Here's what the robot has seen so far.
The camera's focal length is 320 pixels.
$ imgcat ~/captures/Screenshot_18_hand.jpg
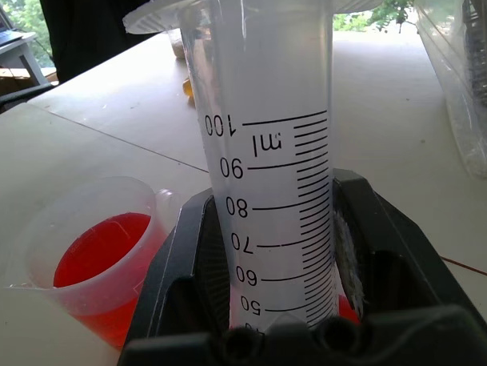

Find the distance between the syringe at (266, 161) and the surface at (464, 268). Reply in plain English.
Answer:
The segment joining the syringe at (266, 161) and the surface at (464, 268) has a length of 7.9in.
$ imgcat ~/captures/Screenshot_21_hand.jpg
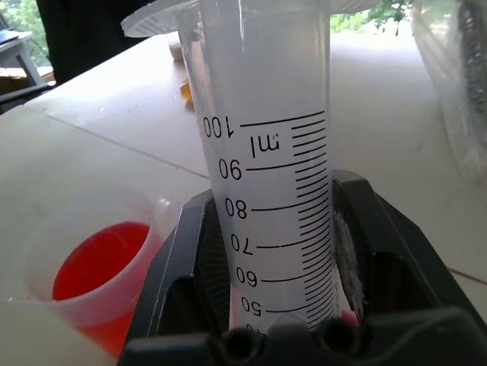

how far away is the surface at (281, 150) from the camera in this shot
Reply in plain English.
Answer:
The camera sees the surface at (281, 150) at a depth of 2.9in.
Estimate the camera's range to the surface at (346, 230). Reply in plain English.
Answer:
The surface at (346, 230) is at a depth of 3.0in.
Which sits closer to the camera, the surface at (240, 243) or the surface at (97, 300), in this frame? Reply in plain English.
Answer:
In this photo, of the surface at (240, 243) and the surface at (97, 300), the one closer to the camera is the surface at (240, 243).
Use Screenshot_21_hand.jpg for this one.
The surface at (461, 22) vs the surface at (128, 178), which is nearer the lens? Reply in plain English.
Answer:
Between the surface at (461, 22) and the surface at (128, 178), the one that comes first in depth is the surface at (461, 22).
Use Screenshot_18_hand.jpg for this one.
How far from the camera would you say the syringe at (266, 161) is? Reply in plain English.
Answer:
Measured from the camera, the syringe at (266, 161) is 2.8in away.
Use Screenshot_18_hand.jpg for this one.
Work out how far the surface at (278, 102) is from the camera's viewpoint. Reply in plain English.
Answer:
Seen from the camera, the surface at (278, 102) lies at a depth of 2.7in.
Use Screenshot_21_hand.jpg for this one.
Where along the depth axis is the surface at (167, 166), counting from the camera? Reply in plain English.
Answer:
The z-distance from the camera to the surface at (167, 166) is 13.4in.
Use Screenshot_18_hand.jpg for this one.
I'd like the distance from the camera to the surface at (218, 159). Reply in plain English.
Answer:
The depth at the surface at (218, 159) is 3.0in.
